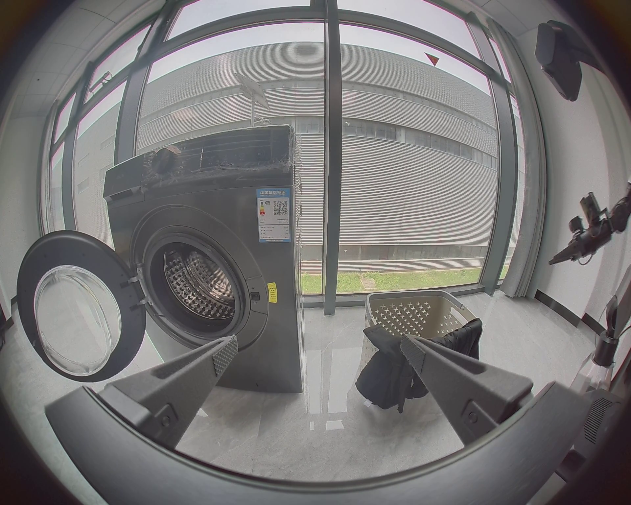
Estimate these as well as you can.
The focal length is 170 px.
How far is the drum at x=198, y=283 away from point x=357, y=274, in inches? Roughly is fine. 36 in
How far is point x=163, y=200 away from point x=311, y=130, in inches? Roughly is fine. 32 in
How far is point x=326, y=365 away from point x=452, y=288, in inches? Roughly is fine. 48 in
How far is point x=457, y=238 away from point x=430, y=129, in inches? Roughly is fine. 31 in
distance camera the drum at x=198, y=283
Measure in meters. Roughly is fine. 0.58 m
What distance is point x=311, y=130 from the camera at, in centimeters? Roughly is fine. 81 cm
